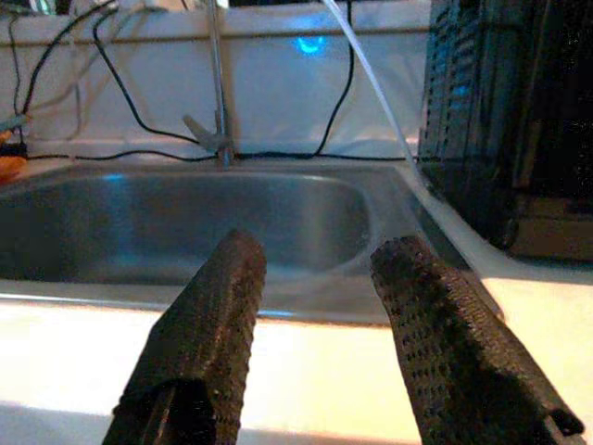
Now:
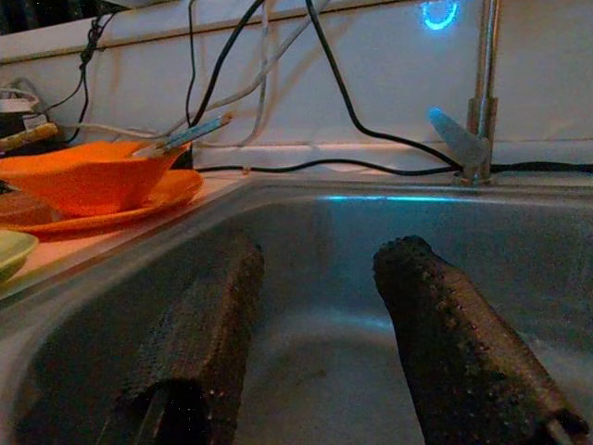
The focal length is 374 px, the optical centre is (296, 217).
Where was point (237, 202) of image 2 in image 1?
[52, 181]
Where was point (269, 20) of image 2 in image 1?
[75, 43]
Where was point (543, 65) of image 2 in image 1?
[261, 89]
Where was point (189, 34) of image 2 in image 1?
[11, 47]
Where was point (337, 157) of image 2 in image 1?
[142, 148]
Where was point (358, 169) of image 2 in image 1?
[160, 157]
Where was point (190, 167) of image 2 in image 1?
[24, 155]
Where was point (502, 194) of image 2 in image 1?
[232, 170]
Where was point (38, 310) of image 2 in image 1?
out of view
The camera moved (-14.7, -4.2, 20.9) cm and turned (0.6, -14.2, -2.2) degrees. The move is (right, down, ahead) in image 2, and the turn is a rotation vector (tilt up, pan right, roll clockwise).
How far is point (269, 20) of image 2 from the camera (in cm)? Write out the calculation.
In image 1: (75, 43)
Lens distortion: small
Corrected for the turn = (75, 43) rotated by (-0.6, 14.2, 2.2) degrees = (193, 59)
Parallax in x = 193 - 269 = -76 px
Pixels from centre = 193 - 296 = -103 px
Depth = (focal length * move right - pixels from centre * move ahead) / parallax = (374 * (-14.7) - (-103) * 20.9) / (-76) = (-5497.8 - (-2152.7)) / (-76) = -3345.1 / (-76) = 44.0 cm
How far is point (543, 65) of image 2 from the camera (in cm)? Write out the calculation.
In image 1: (261, 89)
Lens distortion: small
Corrected for the turn = (261, 89) rotated by (-0.6, 14.2, 2.2) degrees = (359, 93)
Parallax in x = 359 - 543 = -184 px
Pixels from centre = 359 - 296 = 63 px
Depth = (focal length * move right - pixels from centre * move ahead) / parallax = (374 * (-14.7) - 63 * 20.9) / (-184) = (-5497.8 - 1316.7) / (-184) = -6814.5 / (-184) = 37.0 cm
